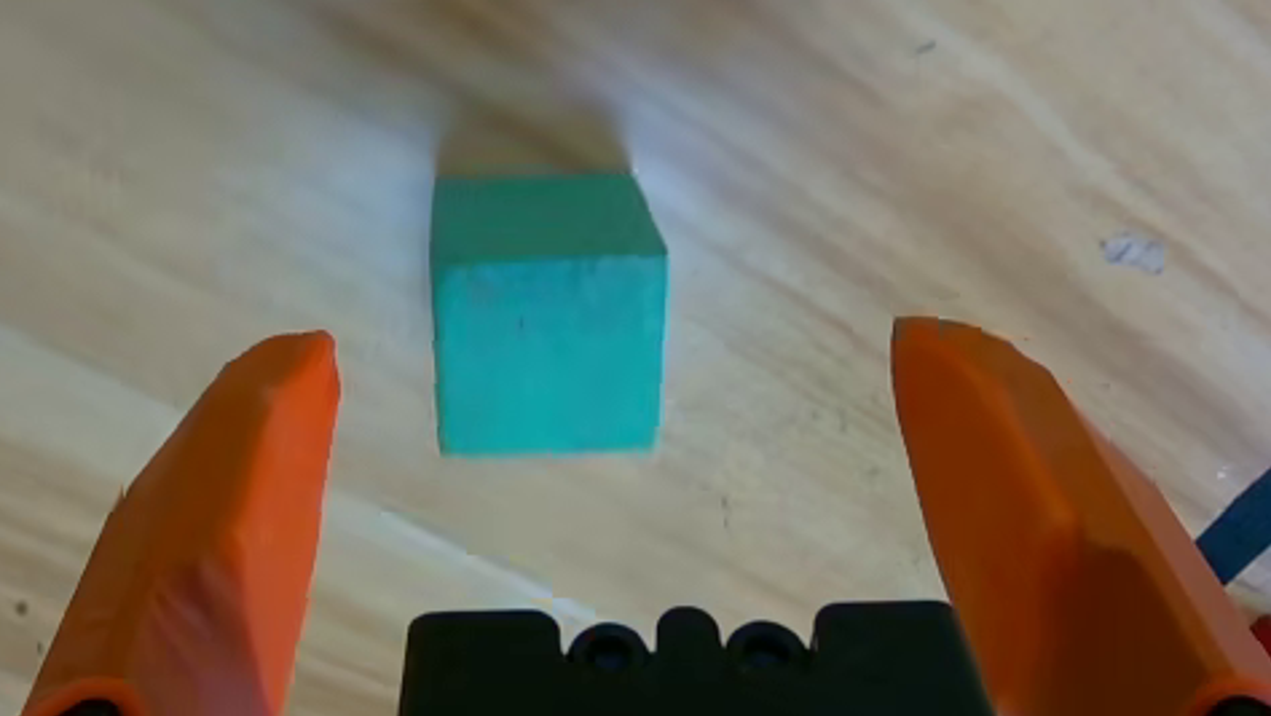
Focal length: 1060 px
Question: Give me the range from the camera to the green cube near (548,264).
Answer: 17.7 centimeters

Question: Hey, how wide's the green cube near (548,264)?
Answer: 3.9 centimeters

